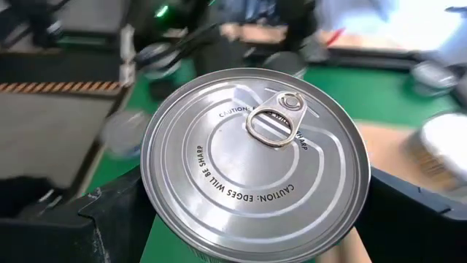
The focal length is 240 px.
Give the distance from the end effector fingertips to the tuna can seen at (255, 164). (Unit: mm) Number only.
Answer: 26
